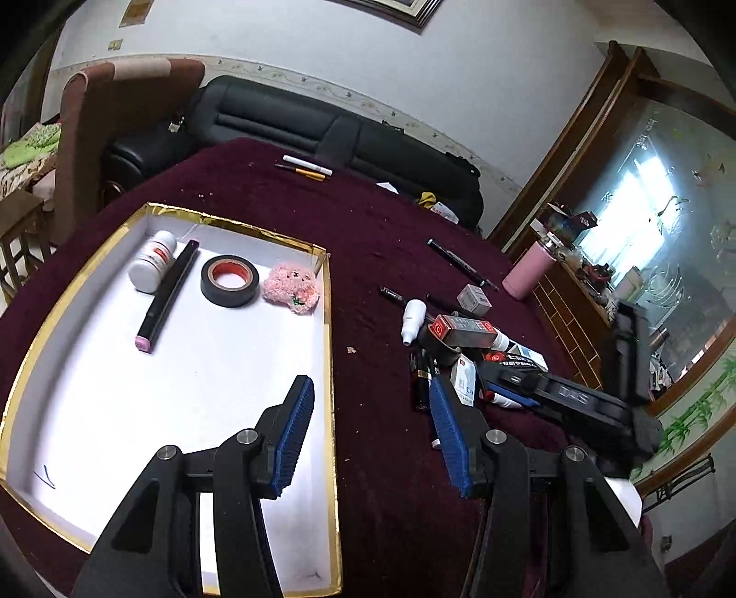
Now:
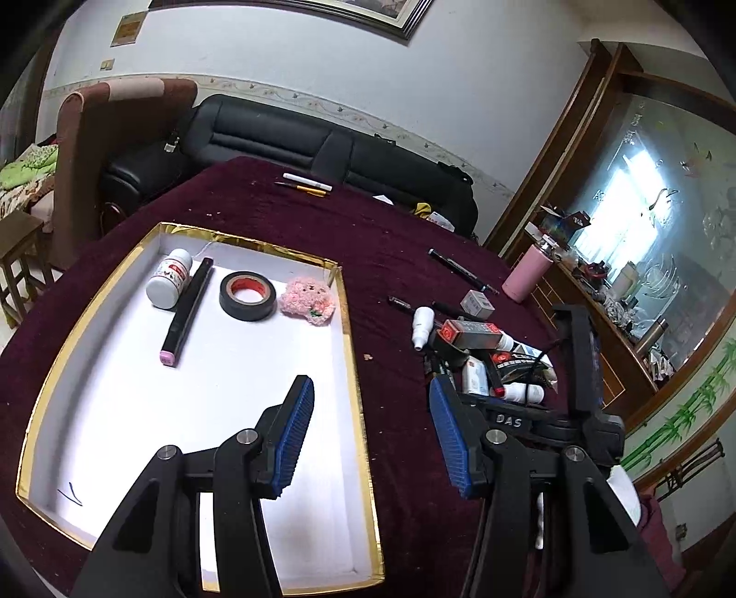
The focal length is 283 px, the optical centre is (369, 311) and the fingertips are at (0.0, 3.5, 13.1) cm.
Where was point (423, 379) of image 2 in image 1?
[409, 376]
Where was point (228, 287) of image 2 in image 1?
[210, 271]
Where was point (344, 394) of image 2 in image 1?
[319, 389]
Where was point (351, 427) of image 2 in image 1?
[323, 425]
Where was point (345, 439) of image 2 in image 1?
[316, 438]
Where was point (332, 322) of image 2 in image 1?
[316, 312]
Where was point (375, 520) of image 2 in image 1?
[337, 526]
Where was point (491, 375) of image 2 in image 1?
[481, 375]
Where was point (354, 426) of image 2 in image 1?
[326, 424]
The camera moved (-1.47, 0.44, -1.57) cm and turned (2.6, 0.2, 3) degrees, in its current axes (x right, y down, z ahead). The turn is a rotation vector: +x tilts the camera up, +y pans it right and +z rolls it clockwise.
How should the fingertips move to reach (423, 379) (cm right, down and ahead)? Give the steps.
Same point in image 1: (409, 376)
Lens distortion: too large to triangulate
Depth by eye ≈ 30.3 cm
Right of the camera ≈ 6.0 cm
Down from the camera ≈ 7.5 cm
Offset = (right, down, depth) - fingertips = (6.0, 7.5, 30.3) - (0.0, 3.5, 13.1) = (6.0, 4.0, 17.2) cm
Between the fingers? no
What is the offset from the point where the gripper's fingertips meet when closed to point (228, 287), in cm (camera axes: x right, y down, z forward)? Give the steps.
Same point in image 1: (210, 271)
Lens distortion: too large to triangulate
Depth by eye ≈ 25.2 cm
Right of the camera ≈ -13.8 cm
Down from the camera ≈ -2.3 cm
Offset = (right, down, depth) - fingertips = (-13.8, -2.3, 25.2) - (0.0, 3.5, 13.1) = (-13.8, -5.8, 12.1) cm
Between the fingers? no
